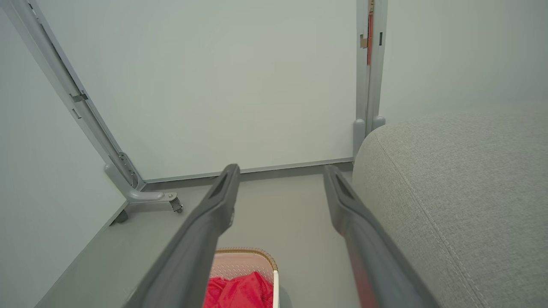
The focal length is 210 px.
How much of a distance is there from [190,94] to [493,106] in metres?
0.825

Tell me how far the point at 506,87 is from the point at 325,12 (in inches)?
24.89

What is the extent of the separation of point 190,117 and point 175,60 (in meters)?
0.200

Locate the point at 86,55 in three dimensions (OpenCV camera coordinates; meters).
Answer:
(-0.632, -0.333, 0.681)

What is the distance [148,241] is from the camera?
29.69 inches

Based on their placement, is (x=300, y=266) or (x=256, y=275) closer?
(x=256, y=275)

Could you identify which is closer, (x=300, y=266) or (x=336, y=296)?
(x=336, y=296)

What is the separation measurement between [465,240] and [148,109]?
0.910m

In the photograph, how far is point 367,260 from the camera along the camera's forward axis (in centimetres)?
6.4

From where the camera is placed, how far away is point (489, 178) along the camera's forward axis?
0.860 feet

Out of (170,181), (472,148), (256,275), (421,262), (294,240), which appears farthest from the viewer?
(170,181)

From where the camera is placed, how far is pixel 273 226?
0.703 meters

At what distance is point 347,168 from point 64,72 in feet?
3.629

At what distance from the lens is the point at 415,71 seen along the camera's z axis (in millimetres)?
641

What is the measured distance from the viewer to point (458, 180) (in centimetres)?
27.9

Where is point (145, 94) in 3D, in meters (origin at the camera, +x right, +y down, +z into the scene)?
(-0.461, -0.214, 0.743)

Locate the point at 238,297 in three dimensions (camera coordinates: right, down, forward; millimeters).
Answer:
(-74, 301, 435)

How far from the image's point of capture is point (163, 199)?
830 millimetres

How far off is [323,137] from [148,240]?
2.456 feet

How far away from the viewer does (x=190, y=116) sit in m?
0.779

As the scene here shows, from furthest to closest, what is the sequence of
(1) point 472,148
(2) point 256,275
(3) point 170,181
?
(3) point 170,181 → (2) point 256,275 → (1) point 472,148

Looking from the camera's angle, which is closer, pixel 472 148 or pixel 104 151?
pixel 472 148

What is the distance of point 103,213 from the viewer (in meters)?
0.738
